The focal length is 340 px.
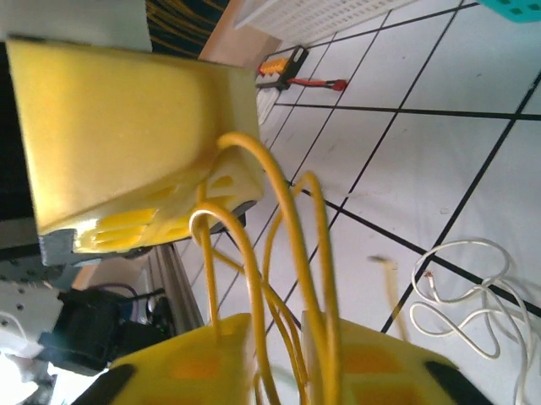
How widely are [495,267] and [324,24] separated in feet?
1.221

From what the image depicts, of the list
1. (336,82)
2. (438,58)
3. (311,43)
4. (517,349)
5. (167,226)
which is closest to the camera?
(167,226)

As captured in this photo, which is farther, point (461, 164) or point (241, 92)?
point (461, 164)

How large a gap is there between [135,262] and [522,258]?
71.3 centimetres

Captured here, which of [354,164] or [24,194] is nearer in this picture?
[24,194]

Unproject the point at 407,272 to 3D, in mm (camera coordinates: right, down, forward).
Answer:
(89, 43, 217)

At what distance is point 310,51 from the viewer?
19.79 inches

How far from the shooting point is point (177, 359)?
0.068 meters

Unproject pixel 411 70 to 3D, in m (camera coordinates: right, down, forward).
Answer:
(0.127, -0.122, 0.299)

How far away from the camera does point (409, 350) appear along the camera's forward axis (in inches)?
2.64

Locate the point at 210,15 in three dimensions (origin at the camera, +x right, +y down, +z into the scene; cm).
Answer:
(-11.6, -37.3, 64.7)

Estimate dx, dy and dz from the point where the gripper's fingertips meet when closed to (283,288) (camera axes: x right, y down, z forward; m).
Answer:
(0.010, 0.043, 0.219)

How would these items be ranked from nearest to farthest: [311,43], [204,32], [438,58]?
[438,58]
[311,43]
[204,32]

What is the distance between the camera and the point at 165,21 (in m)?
0.622

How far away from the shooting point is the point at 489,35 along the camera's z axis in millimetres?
245

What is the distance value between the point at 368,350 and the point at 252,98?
58mm

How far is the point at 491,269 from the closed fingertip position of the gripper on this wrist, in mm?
144

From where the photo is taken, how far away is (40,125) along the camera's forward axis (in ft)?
0.182

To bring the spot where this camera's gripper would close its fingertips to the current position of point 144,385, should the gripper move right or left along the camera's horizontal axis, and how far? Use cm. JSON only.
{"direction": "left", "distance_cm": 2.4}

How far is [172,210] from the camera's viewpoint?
71mm

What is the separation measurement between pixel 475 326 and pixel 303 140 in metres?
0.278

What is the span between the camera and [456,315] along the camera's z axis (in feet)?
0.596

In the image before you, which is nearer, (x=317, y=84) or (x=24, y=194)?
(x=24, y=194)

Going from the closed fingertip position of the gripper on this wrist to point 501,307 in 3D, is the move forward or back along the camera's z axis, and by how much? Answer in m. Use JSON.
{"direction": "forward", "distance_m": 0.058}

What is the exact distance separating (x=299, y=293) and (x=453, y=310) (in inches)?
5.19

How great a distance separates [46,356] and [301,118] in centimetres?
39.9

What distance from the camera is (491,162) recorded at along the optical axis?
20.3 cm
